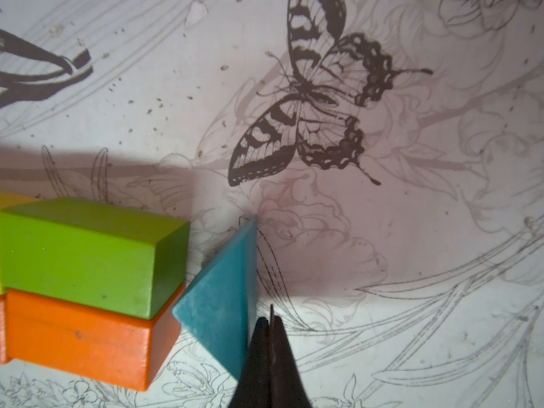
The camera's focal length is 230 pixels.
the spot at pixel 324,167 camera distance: 10.2 centimetres
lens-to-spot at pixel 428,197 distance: 10.2 centimetres
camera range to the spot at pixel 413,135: 9.8 centimetres
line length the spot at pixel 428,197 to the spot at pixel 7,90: 19.9 centimetres
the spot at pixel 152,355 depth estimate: 9.1 centimetres
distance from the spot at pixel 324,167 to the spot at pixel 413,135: 3.9 centimetres
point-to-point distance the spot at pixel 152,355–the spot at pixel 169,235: 4.5 centimetres
